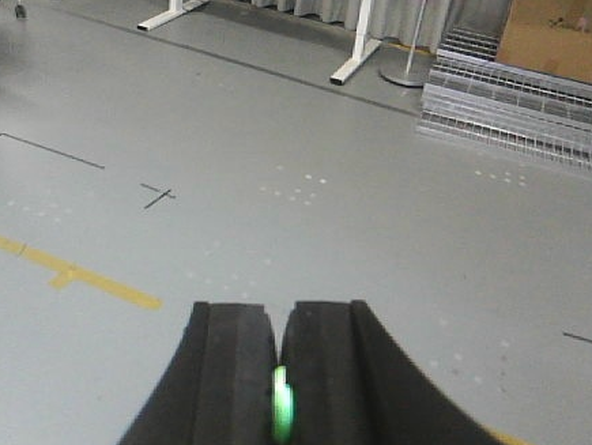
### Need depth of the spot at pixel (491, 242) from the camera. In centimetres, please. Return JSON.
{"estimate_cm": 208}

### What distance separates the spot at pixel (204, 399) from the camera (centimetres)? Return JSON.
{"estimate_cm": 10}

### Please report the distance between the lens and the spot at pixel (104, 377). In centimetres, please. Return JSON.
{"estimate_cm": 145}

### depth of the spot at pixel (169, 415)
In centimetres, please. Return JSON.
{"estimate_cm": 10}

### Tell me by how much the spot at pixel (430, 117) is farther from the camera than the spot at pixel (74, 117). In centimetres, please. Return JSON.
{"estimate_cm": 40}

